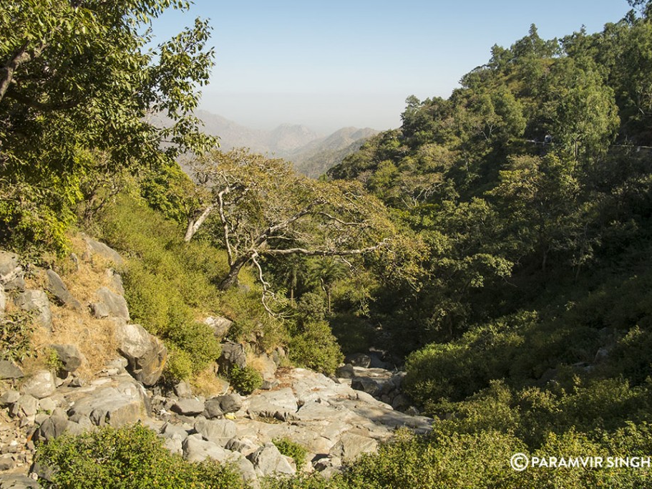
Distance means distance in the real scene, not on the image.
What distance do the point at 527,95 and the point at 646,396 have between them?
70.2 meters

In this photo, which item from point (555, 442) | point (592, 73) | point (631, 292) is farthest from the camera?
point (592, 73)

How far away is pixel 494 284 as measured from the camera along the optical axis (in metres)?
23.9

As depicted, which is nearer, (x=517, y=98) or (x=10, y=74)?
(x=10, y=74)

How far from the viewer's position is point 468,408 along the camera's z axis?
11744 mm

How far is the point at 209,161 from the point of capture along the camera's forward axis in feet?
57.5

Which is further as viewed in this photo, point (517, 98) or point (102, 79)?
point (517, 98)

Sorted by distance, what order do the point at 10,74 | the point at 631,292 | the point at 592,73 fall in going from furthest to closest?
the point at 592,73 > the point at 631,292 > the point at 10,74

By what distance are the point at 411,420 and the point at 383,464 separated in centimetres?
673

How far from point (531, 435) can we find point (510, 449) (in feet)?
5.40

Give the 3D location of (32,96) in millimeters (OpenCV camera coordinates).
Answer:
(-4780, -2412, 7156)

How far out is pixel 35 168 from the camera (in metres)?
7.83

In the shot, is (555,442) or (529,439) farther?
(529,439)

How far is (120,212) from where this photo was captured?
17.5 m

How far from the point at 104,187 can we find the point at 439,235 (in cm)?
1513

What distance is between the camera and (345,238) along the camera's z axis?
17861 millimetres

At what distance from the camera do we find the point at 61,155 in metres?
7.82

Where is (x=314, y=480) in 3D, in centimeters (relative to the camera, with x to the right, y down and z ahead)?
(-18, 368, 688)

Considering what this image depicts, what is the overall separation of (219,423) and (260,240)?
804 centimetres

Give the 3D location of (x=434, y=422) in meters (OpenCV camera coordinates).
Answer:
(2.87, 4.71, 11.64)

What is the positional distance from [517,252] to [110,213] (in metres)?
18.5

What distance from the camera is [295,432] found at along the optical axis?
11.7 m

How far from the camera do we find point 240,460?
845cm
